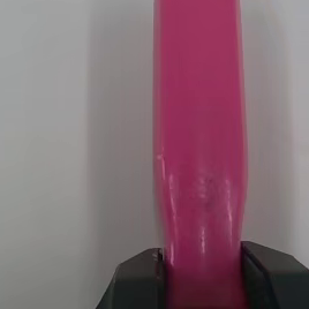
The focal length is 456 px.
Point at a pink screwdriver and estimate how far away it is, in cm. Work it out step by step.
Location: (196, 113)
Edge pixels: (163, 221), (241, 221)
Apparent size = 241 - 163 = 78 px
Real size ~ 1.6 cm
Depth = focal length * real size / apparent size = 456 * 1.6 / 78 = 9.4 cm
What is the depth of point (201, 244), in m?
0.089
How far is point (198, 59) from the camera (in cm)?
9.7
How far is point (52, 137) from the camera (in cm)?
12.6
